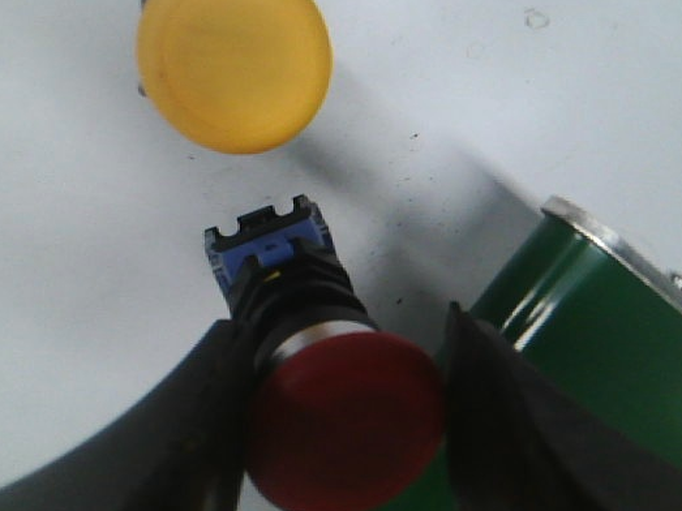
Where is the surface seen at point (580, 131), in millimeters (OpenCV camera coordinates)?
(87, -45, 230)

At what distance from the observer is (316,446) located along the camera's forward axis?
4.46 inches

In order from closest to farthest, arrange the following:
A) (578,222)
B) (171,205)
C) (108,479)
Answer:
1. (108,479)
2. (578,222)
3. (171,205)

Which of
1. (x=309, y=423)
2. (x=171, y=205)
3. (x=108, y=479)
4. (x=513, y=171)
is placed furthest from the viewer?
(x=513, y=171)

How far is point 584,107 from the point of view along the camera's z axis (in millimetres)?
228

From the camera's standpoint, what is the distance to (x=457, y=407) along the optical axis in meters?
0.12

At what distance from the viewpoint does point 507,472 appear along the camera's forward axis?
0.09m

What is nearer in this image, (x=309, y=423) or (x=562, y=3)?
(x=309, y=423)

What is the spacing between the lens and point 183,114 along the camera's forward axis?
127 mm

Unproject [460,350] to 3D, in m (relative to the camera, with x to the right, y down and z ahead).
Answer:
(0.022, 0.017, 0.119)

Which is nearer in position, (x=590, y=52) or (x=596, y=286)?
(x=596, y=286)

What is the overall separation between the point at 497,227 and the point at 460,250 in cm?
1.6

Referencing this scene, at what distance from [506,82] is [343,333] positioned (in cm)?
14.0

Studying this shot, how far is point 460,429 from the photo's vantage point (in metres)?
0.12

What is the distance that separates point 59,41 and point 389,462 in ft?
0.49

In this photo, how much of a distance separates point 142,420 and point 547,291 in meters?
0.12

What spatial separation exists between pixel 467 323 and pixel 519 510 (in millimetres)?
38

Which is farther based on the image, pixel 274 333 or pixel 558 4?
pixel 558 4

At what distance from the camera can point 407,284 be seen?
0.23 meters

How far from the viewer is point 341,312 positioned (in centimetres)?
12.6

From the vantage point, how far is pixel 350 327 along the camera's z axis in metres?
0.12

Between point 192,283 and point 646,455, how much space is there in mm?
164

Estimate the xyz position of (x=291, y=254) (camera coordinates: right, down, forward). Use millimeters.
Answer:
(-12, 0, 153)
